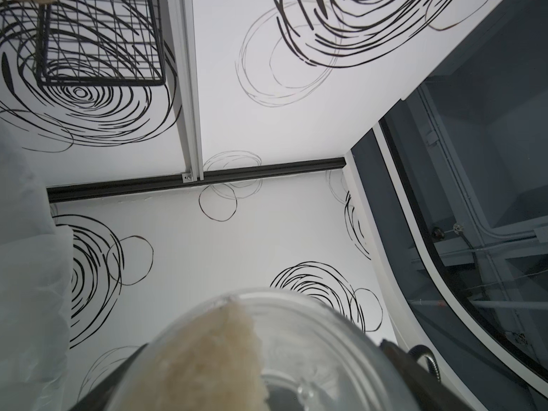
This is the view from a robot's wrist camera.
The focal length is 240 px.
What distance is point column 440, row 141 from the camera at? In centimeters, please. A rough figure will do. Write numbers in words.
two hundred five centimetres
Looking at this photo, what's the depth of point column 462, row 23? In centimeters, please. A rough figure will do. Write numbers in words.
forty-six centimetres
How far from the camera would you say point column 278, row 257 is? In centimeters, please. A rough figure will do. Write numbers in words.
seventy-three centimetres
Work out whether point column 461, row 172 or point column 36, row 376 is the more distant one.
point column 461, row 172
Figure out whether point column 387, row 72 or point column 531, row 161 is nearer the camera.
point column 387, row 72
